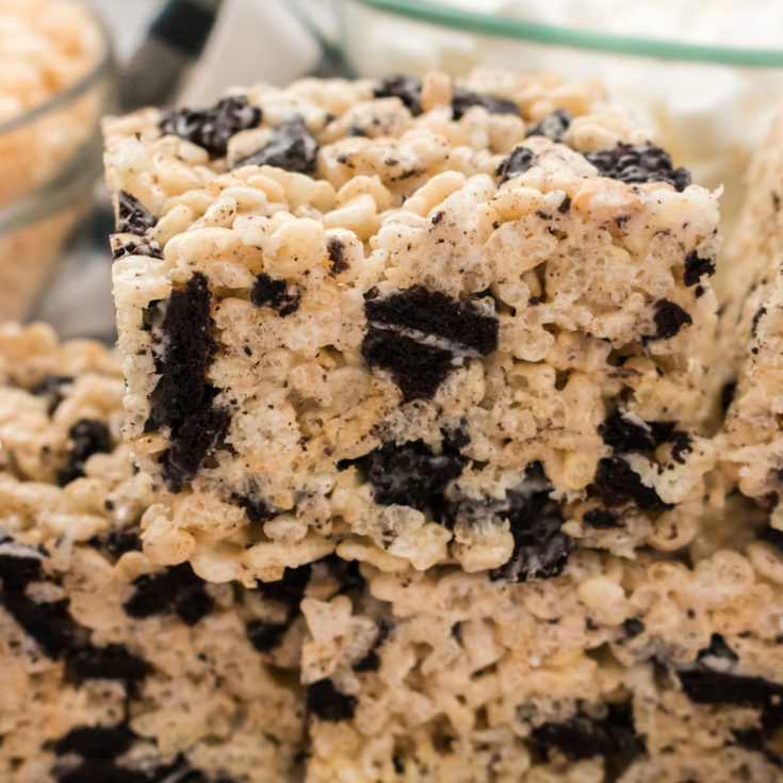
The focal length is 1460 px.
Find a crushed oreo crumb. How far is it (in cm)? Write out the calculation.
Position in the image: (188, 384)
Edges: (179, 490), (196, 273)
Size in the image = √((196 − 179)² + (490 − 273)²) = 218 px
True size ≈ 2.2 cm
Distance = focal length × true size / size in the image = 1460 × 2.2 / 218 = 14.7 cm
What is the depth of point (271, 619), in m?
0.173
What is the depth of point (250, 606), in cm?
17.2
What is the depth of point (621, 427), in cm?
15.6
